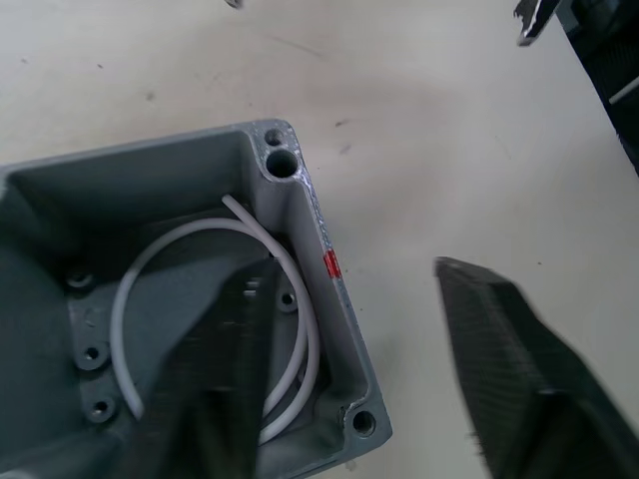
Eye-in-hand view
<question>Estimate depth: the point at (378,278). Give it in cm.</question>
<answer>12.5 centimetres</answer>
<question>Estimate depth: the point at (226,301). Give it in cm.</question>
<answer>7.6 centimetres</answer>
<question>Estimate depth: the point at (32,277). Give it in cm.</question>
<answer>9.7 centimetres</answer>
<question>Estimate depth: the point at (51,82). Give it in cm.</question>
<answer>13.3 centimetres</answer>
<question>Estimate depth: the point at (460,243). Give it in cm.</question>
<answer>13.7 centimetres</answer>
